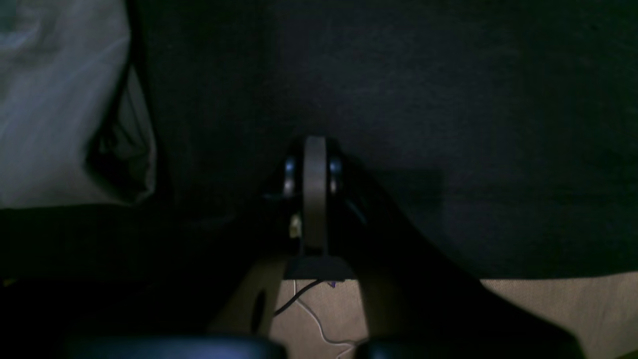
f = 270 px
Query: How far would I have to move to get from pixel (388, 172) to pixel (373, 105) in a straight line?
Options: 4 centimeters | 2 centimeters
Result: 4 centimeters
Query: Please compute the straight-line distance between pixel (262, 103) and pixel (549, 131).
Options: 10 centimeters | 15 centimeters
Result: 15 centimeters
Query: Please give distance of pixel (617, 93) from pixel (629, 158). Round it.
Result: 3 centimeters.
